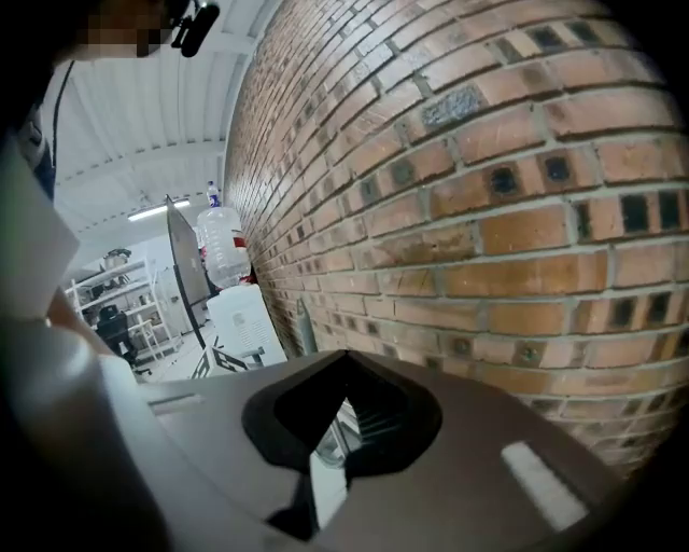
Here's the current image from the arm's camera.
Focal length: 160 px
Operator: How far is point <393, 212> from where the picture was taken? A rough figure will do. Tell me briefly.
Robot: It's 26 cm away.
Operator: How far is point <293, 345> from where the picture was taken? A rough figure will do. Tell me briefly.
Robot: It's 110 cm away.
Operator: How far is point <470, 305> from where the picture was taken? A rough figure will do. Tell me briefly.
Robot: It's 21 cm away.
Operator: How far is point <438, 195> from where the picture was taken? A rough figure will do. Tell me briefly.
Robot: It's 20 cm away.
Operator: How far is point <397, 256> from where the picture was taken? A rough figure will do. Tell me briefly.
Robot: It's 28 cm away.
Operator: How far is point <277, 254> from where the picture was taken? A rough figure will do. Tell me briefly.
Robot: It's 75 cm away.
